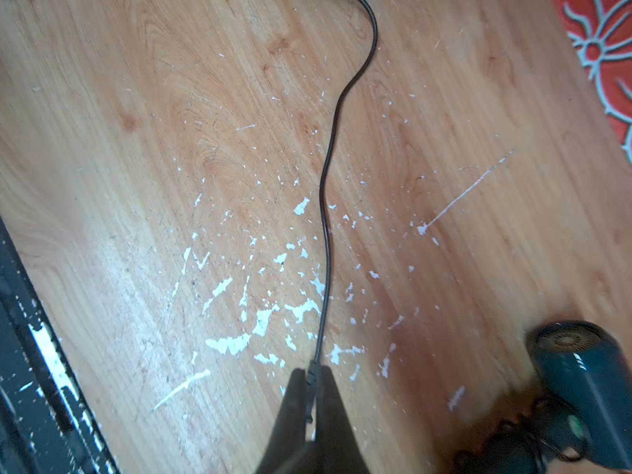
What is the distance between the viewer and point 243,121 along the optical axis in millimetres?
265

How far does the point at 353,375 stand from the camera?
0.268 m

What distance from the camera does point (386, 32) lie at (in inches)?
12.48

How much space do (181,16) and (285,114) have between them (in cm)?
13.6

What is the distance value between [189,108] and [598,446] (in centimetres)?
50.5

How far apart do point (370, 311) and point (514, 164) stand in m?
0.266

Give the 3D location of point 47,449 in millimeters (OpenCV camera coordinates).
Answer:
(-209, 154, 207)

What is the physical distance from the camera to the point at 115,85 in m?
0.240

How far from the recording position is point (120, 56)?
0.797 feet

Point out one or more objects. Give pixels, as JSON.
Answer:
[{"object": "thin black cord", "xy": [324, 172]}]

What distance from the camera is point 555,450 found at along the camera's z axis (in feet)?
0.866

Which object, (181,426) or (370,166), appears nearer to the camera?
(181,426)

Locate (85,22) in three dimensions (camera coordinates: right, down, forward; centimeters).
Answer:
(-21.5, -18.6, 23.8)

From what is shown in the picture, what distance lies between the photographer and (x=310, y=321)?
0.263 m

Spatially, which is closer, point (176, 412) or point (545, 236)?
point (176, 412)

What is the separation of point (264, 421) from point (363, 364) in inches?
4.14

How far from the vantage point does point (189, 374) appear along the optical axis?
0.233 metres

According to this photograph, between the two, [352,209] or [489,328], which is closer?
[352,209]
